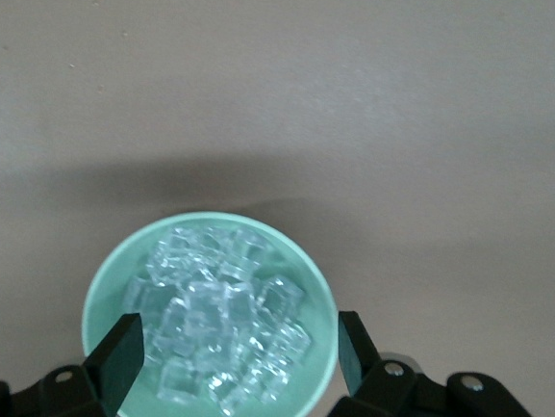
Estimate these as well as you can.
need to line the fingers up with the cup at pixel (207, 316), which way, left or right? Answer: Left
